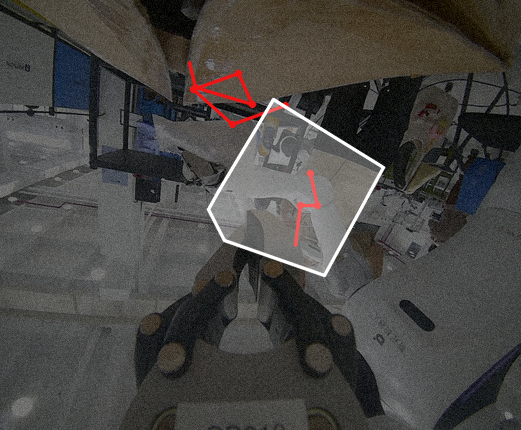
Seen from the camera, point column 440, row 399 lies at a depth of 10 inches.
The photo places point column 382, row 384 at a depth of 14 inches.
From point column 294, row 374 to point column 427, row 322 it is 17 inches.
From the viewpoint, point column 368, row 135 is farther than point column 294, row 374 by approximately 28 inches.
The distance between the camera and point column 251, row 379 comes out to 2 inches.
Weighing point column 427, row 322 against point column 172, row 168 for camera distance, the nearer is point column 427, row 322.
